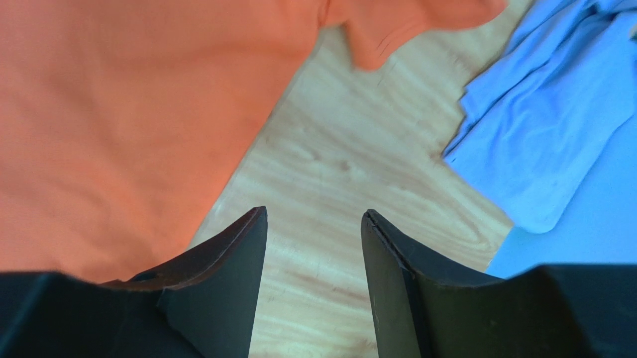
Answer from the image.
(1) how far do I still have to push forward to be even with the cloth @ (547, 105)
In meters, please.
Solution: 0.175 m
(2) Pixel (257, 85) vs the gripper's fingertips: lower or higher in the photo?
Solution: higher
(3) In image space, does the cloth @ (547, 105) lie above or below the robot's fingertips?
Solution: above
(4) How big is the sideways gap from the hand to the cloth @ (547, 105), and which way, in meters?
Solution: 0.232 m to the right
